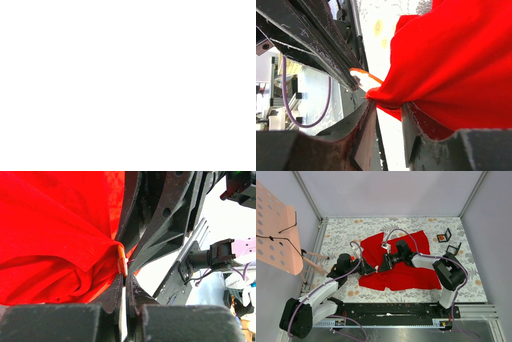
Question: State the lateral offset of the shirt at (482, 56) with respect to the gripper tips.
Answer: Something like 73 mm right.

Question: Tell me the sideways distance I'd have to cover to line up with the brooch at (367, 75).
Answer: Roughly 14 mm left for the brooch at (367, 75).

Question: How far in the gripper's pointing direction does the shirt at (482, 56) lie beyond the fingertips?
Answer: About 20 mm.

